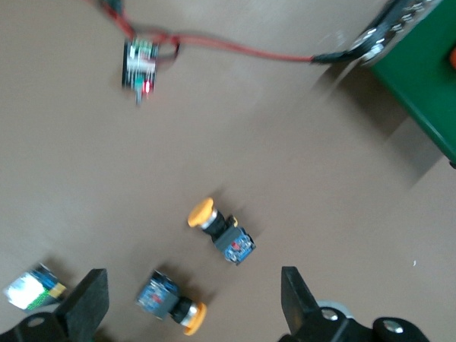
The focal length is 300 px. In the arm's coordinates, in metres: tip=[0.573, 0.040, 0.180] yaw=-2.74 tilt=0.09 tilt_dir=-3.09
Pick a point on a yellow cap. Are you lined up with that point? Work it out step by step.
Yellow cap: pixel (200, 216)
Going straight down, the gripper lands at: (193, 196)
Error right in the image ≈ 0.006 m
Error up in the image ≈ -0.016 m
Image right, in the arm's axes = (cos(yaw), sin(yaw)) = (cos(-2.74), sin(-2.74)) = (-0.920, -0.391)
Image up, in the arm's axes = (-sin(yaw), cos(yaw)) = (0.391, -0.920)
Move = error right * image right + error up * image up = 0.006 * (-0.920, -0.391) + (-0.016) * (0.391, -0.920) = (-0.012, 0.012) m
Target = tip + move = (0.573, 0.040) + (-0.012, 0.012) = (0.561, 0.052) m
Distance to move = sqrt((-0.012)^2 + 0.012^2) = 0.017 m
Lined up (within 0.02 m)? 0.017 < 0.02, so yes
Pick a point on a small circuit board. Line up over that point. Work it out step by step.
Small circuit board: pixel (140, 52)
Going straight down, the gripper lands at: (193, 196)
Error right in the image ≈ -0.053 m
Error up in the image ≈ 0.164 m
Image right, in the arm's axes = (cos(yaw), sin(yaw)) = (cos(-2.74), sin(-2.74)) = (-0.920, -0.391)
Image up, in the arm's axes = (-sin(yaw), cos(yaw)) = (0.391, -0.920)
Move = error right * image right + error up * image up = -0.053 * (-0.920, -0.391) + 0.164 * (0.391, -0.920) = (0.113, -0.130) m
Target = tip + move = (0.573, 0.040) + (0.113, -0.130) = (0.686, -0.090) m
Distance to move = sqrt(0.113^2 + (-0.130)^2) = 0.172 m
Lined up already (within 0.02 m)? 0.172 >= 0.02, so no
